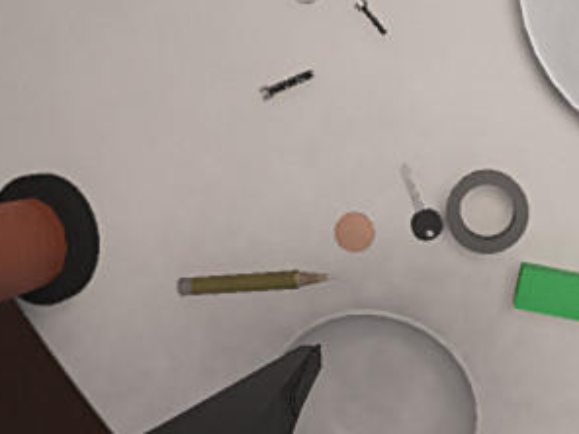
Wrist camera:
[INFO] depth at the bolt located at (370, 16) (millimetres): 387
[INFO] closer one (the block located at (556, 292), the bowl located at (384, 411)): block
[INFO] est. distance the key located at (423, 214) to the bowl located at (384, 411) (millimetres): 129
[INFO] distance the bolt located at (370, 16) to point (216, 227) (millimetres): 162
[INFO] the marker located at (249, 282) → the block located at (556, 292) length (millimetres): 185
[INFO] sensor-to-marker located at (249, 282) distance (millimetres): 421
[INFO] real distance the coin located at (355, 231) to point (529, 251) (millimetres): 105
